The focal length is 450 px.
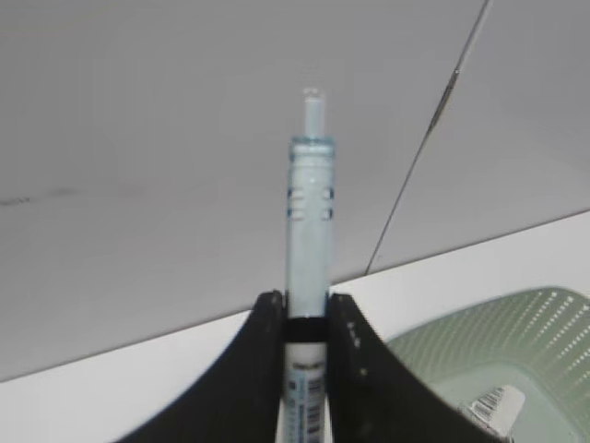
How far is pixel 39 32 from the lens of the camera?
0.565 feet

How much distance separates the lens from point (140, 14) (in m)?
0.181

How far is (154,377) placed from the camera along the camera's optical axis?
0.334 meters

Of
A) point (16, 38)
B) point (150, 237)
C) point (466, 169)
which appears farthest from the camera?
point (466, 169)

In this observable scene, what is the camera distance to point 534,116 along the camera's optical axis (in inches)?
13.76

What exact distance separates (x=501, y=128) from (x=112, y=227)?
0.920 ft

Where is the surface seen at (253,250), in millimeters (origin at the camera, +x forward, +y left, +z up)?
(340, 32, -35)

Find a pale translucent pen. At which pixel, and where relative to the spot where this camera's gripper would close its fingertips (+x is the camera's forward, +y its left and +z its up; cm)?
[310, 211], offset (-1.3, -0.1, 3.4)

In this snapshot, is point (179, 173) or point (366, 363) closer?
point (366, 363)

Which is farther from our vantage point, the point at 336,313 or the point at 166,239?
the point at 166,239

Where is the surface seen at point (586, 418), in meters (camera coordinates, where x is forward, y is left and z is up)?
(0.343, -0.220, -0.161)

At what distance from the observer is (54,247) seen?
260mm

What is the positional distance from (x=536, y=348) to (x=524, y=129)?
0.172m

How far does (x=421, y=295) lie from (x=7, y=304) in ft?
1.081

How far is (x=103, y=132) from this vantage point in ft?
0.704

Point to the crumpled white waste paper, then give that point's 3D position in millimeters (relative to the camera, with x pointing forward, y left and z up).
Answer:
(493, 405), at (340, -147, -149)

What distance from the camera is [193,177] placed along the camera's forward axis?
0.847 ft

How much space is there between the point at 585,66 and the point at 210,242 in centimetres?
29.5

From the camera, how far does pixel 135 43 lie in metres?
0.189
